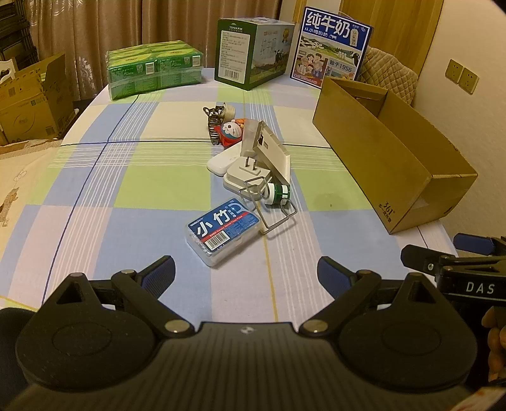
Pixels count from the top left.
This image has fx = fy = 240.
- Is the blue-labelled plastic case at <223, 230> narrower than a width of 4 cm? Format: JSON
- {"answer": false}
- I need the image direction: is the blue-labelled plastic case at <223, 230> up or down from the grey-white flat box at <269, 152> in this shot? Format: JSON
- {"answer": "down"}
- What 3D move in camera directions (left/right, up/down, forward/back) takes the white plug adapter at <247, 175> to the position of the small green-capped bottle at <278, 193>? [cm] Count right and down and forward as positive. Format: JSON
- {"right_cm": 4, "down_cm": 3, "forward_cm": -2}
